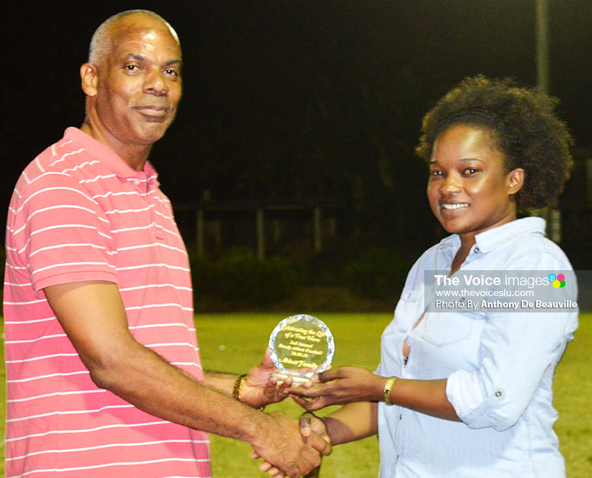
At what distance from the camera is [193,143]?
35204 millimetres

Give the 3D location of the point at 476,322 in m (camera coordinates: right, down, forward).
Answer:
(0.59, 0.27, 2.74)

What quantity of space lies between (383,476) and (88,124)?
5.43ft

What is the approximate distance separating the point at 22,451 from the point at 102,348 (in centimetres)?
45

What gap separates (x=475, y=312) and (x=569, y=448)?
14.4ft

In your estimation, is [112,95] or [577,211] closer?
[112,95]

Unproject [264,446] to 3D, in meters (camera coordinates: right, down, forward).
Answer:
(-0.11, 0.70, 2.82)

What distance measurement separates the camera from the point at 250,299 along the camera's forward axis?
21923 mm

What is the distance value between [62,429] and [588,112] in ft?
123

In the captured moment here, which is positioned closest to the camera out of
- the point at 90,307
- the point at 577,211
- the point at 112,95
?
the point at 90,307

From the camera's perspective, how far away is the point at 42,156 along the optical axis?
8.54ft

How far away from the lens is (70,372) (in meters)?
2.52

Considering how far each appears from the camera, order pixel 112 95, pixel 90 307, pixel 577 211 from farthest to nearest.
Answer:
1. pixel 577 211
2. pixel 112 95
3. pixel 90 307

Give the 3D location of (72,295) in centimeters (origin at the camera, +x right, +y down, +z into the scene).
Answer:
(-64, 16, 240)

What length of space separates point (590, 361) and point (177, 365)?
9.40 meters

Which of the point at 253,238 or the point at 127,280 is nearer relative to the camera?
the point at 127,280

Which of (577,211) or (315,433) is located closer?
(315,433)

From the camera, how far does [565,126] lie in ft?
10.6

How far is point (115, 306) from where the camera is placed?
8.06 feet

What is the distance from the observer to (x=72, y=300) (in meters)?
2.40

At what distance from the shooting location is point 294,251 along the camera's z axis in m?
35.1

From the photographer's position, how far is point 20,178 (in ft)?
8.47

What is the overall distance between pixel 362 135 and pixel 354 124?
2.25 feet
